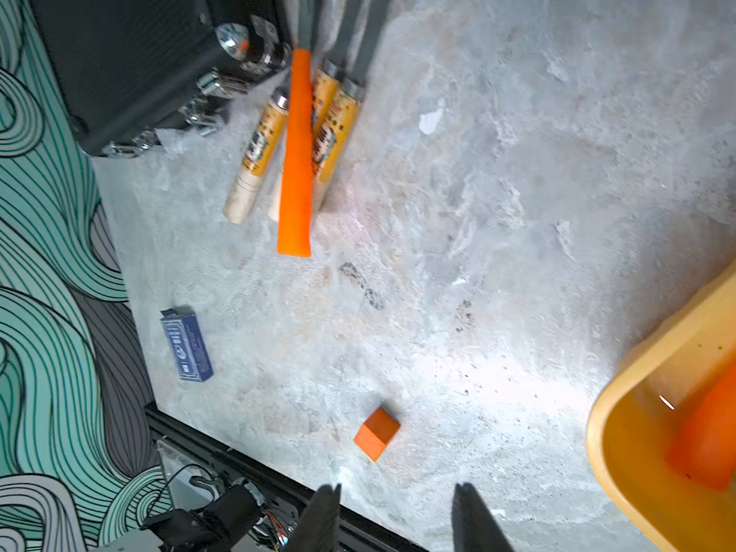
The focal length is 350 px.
- Assuming the gripper stays put, which way should the orange handle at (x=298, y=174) be moved to align with it? Answer left or right.
Options: right | left
- right
- In which vertical direction, as seen in the image, should the gripper move to get farther from the orange handle?
Options: up | down
- down
